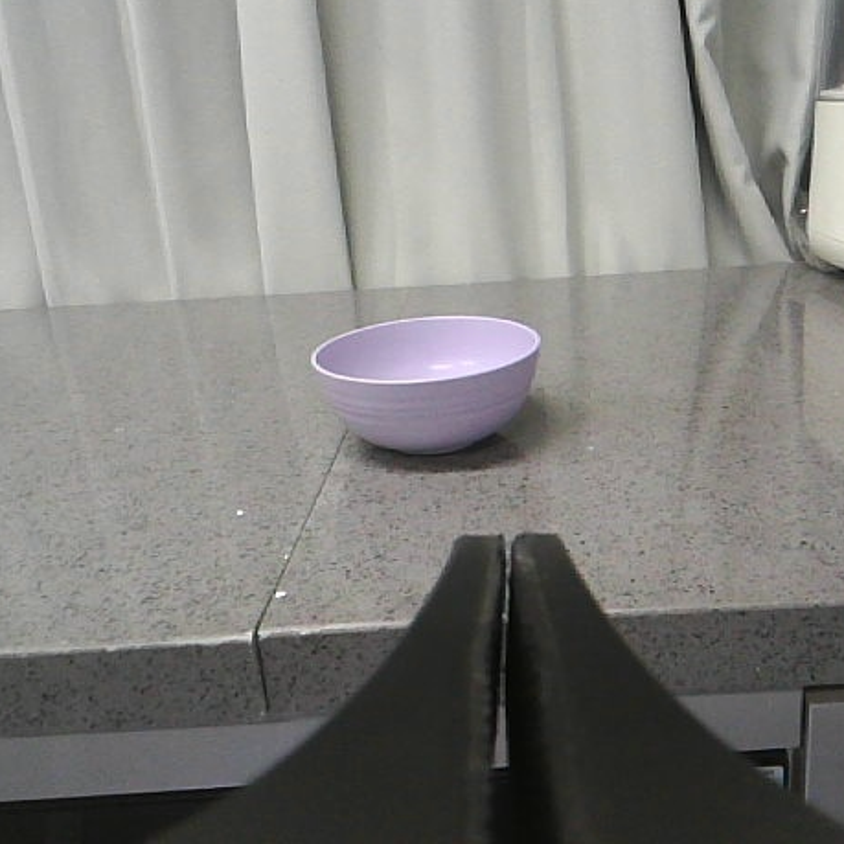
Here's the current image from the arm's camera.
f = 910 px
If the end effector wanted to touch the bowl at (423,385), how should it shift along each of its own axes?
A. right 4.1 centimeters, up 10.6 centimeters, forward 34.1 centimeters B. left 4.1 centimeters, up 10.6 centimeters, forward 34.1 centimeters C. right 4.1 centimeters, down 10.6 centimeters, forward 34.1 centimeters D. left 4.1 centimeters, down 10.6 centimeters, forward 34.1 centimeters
D
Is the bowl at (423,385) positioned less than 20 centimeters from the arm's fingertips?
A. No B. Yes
A
